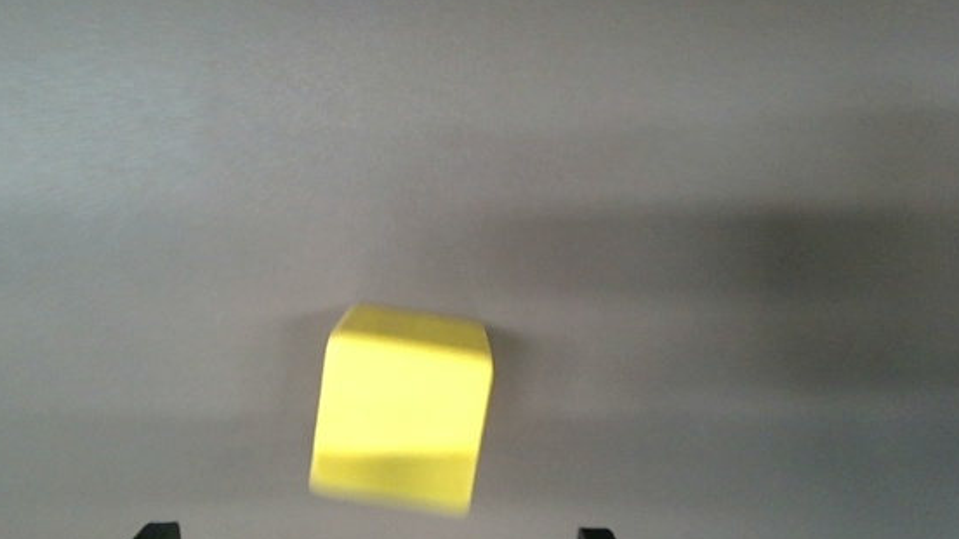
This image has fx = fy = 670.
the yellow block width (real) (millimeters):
48
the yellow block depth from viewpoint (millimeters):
193
